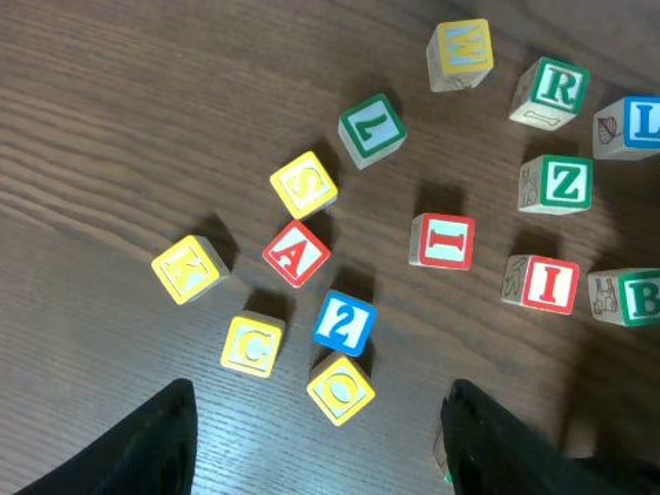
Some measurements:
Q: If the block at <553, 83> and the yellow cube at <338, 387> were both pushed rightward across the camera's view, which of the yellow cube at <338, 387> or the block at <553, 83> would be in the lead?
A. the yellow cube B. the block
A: B
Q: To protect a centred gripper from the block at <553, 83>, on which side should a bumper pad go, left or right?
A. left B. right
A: B
